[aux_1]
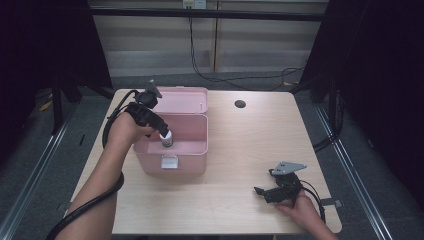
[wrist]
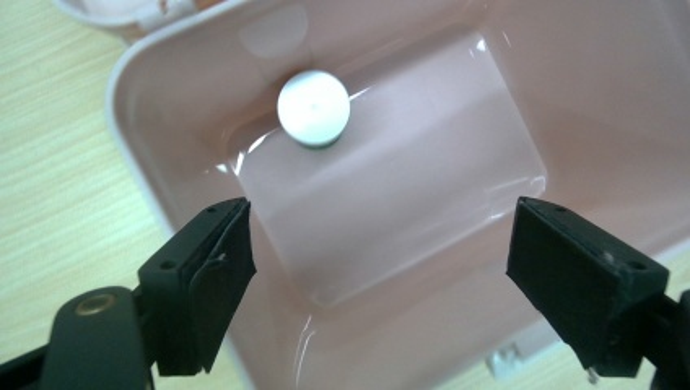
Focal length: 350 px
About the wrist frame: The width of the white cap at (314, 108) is 0.04 meters.
